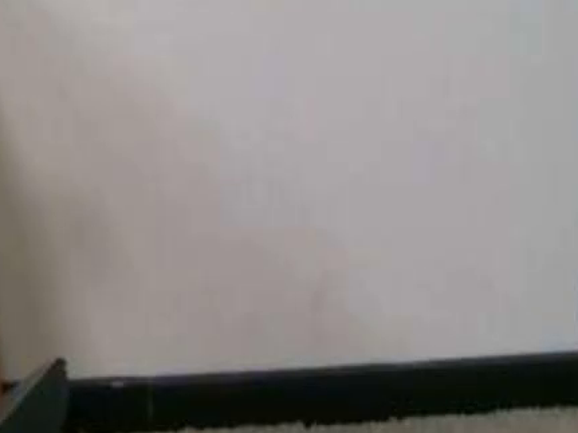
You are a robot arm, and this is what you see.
- So how far away from us is the spot at pixel x=81, y=286 in this picture, in cm? Roughly is fine. Spell it out.
- sixty-seven centimetres
- Could you estimate how far the spot at pixel x=502, y=211 is from the camera, in cm? Roughly is fine. Spell it out.
- sixty-five centimetres
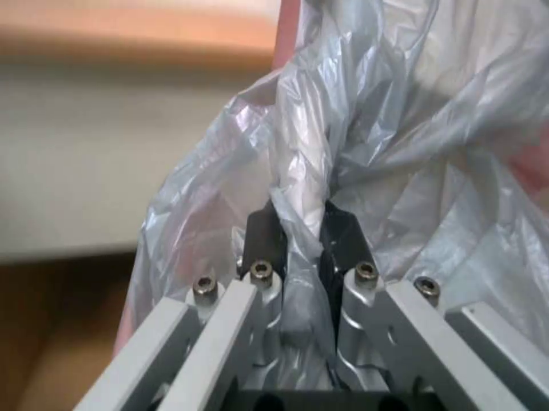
- So how far away from us is the spot at pixel x=59, y=208 in this picture, in cm? Roughly is fine. Spell it out.
- twenty-five centimetres
- Could you estimate how far the spot at pixel x=92, y=45 is from the camera, in cm? Roughly is fine. Spell it out.
- twenty centimetres
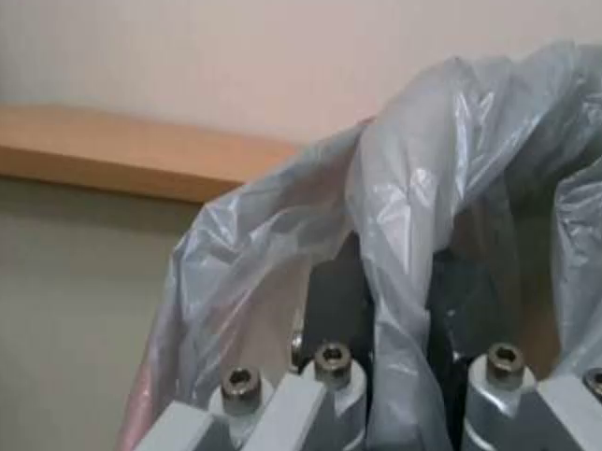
- So how far away from us is the spot at pixel x=517, y=136 in this picture, in cm? Roughly is fine. Spell it out.
- twelve centimetres
- Could you estimate how far the spot at pixel x=334, y=415 is from the camera, in cm? Roughly is fine. Spell it out.
- nine centimetres
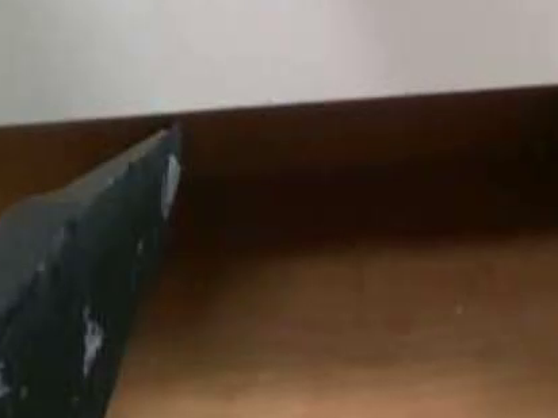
- So how far away from us is the spot at pixel x=202, y=175 in this picture, in cm? Roughly is fine. Spell it out.
- sixty-eight centimetres
- Could you estimate how far the spot at pixel x=393, y=122 is from the camera, in cm? Roughly is fine. Spell it out.
- sixty-two centimetres
